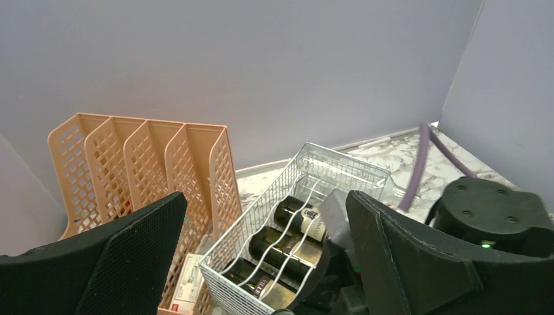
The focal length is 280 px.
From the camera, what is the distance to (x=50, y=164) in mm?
647

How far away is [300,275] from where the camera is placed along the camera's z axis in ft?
1.681

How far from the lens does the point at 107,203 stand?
56.1cm

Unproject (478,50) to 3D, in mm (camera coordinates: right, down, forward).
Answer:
(574, -316, 808)

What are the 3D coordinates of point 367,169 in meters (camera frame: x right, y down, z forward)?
(0.186, 0.017, 0.604)

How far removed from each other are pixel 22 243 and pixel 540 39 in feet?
3.994

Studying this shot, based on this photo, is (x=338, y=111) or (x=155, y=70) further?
(x=338, y=111)

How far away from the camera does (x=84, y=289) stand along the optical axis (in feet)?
0.234

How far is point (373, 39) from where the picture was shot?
0.725 meters

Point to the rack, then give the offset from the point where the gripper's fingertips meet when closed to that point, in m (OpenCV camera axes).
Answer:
(307, 168), offset (0.071, -0.003, 0.502)

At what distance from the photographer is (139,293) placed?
100 millimetres

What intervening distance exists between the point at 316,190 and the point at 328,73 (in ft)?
1.031

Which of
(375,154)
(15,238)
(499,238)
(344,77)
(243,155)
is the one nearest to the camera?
(499,238)

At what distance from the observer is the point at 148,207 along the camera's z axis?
0.375ft

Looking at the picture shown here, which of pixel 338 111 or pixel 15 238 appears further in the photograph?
pixel 338 111

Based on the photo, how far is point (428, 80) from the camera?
2.856 feet

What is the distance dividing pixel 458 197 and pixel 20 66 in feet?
2.368

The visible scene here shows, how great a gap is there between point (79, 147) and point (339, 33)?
2.083 feet
